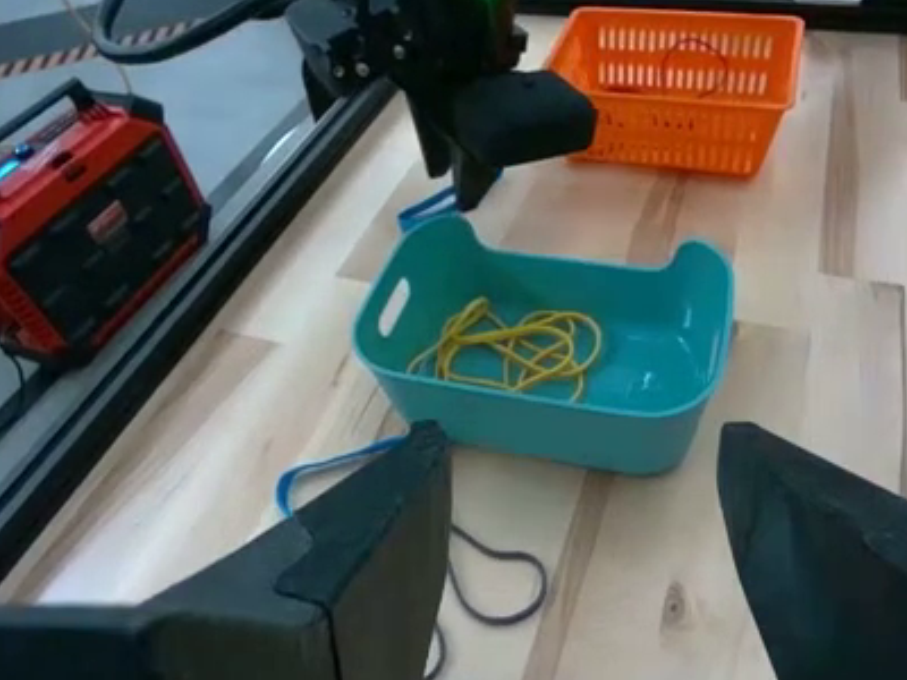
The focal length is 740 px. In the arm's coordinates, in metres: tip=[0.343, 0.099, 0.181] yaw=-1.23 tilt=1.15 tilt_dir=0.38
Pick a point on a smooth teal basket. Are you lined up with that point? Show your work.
Smooth teal basket: at (622, 431)
Spot straight below the gripper: below the picture
Error right in the picture ≈ 0.015 m
Error up in the picture ≈ 0.109 m
Picture right, in the arm's axes = (cos(yaw), sin(yaw)) = (cos(-1.23), sin(-1.23)) = (0.334, -0.942)
Picture up, in the arm's axes = (-sin(yaw), cos(yaw)) = (0.942, 0.334)
Move = error right × picture right + error up × picture up = 0.015 × (0.334, -0.942) + 0.109 × (0.942, 0.334) = (0.108, 0.022) m
New position = tip + move = (0.343, 0.099) + (0.108, 0.022) = (0.451, 0.121) m
Distance to move = √(0.108² + 0.022²) = 0.110 m
Lined up (within 0.02 m)? 0.110 ≥ 0.02, so no
